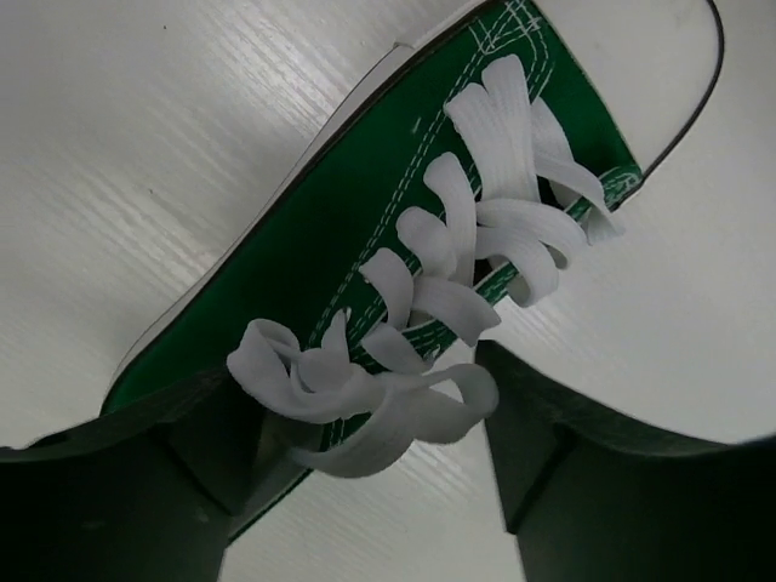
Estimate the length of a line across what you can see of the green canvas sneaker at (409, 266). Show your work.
True size ~ 13.3 cm
Endpoints: (262, 439), (579, 68)
Apparent size = sqrt((579 - 262)**2 + (439 - 68)**2) = 488 px
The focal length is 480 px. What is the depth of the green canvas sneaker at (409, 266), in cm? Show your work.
Depth = focal length * true size / apparent size = 480 * 13.3 / 488 = 13.1 cm
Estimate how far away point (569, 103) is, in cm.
13.7
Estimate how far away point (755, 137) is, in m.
0.20
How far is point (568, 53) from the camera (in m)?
0.13
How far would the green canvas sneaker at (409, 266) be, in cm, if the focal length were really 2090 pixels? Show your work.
Depth = focal length * true size / apparent size = 2090 * 13.3 / 488 = 57.0 cm
